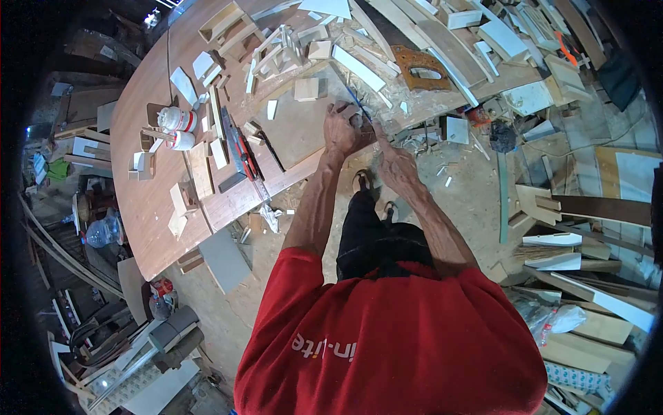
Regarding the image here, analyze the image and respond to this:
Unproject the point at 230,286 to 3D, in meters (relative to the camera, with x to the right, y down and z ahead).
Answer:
(-1.007, 0.639, 1.636)

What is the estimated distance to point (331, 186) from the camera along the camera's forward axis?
40.0 centimetres

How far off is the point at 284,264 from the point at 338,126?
281 mm

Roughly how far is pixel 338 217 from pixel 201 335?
2167 millimetres

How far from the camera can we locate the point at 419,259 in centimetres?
41.7

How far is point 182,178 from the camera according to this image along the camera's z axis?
59.6cm

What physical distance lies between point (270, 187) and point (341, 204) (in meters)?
0.769

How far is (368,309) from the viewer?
0.249 metres

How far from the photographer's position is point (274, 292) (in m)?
0.275

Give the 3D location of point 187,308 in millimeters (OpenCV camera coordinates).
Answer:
(-1717, 1032, 1704)

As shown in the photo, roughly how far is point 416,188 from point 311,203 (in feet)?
0.649

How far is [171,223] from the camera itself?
0.624 metres

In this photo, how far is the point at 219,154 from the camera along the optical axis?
1.767ft

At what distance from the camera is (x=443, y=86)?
39.1 centimetres

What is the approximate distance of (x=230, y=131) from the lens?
533 millimetres

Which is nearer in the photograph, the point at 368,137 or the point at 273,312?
the point at 273,312

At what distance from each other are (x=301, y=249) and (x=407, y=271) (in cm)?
20.6

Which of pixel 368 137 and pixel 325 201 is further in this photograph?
pixel 368 137

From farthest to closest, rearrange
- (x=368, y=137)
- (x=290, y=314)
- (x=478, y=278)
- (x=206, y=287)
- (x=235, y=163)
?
(x=206, y=287), (x=235, y=163), (x=368, y=137), (x=478, y=278), (x=290, y=314)

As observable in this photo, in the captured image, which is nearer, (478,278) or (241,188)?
(478,278)

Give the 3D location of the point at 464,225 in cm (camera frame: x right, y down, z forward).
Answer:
(77.6, 7.1, 120.5)

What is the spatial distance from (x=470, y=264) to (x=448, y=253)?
0.156ft

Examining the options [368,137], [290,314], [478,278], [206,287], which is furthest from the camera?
[206,287]
